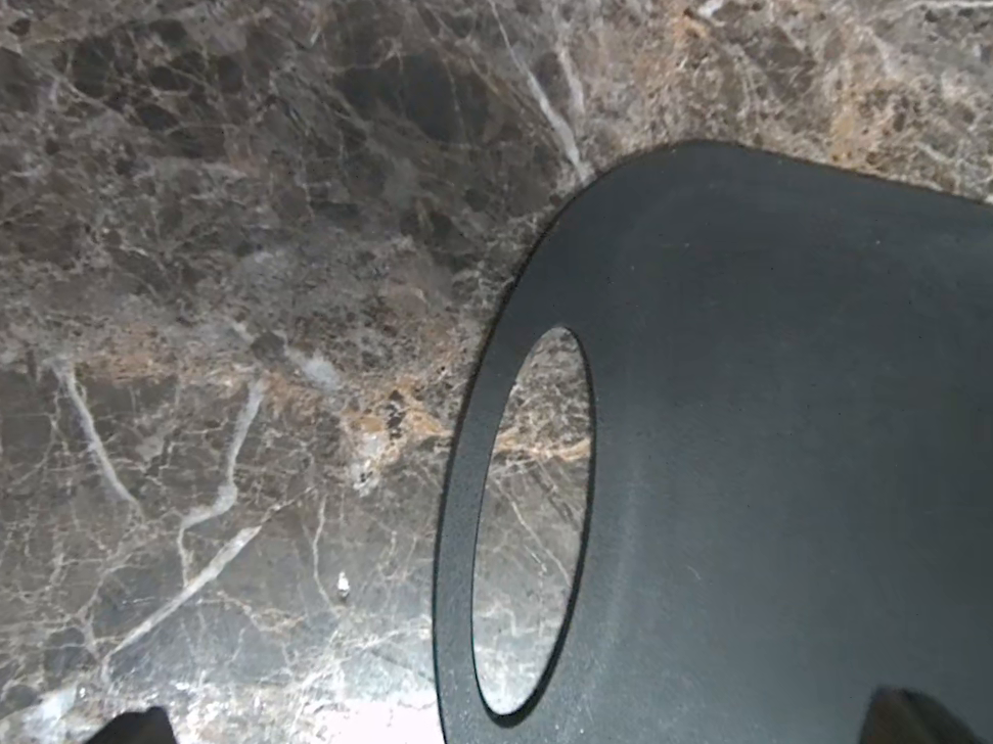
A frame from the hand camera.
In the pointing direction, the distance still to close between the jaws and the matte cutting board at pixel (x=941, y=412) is 11.7 centimetres.
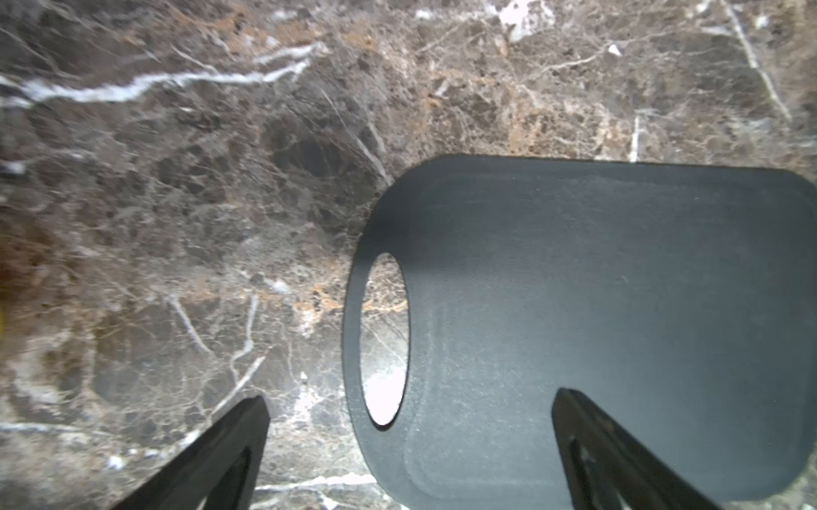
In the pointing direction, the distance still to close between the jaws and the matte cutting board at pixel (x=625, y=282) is 9.2 centimetres.
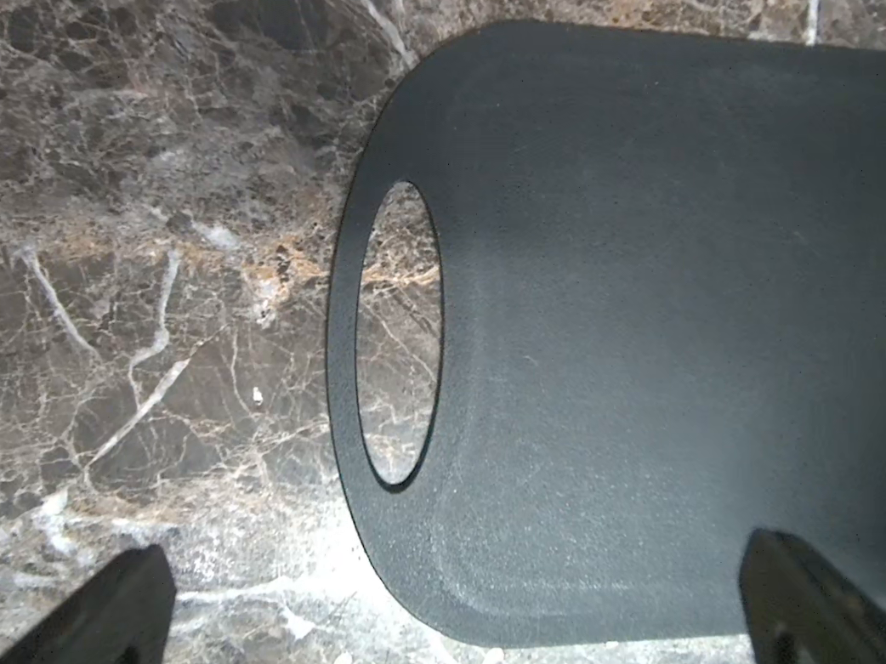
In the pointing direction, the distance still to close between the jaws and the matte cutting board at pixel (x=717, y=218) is 13.5 centimetres.
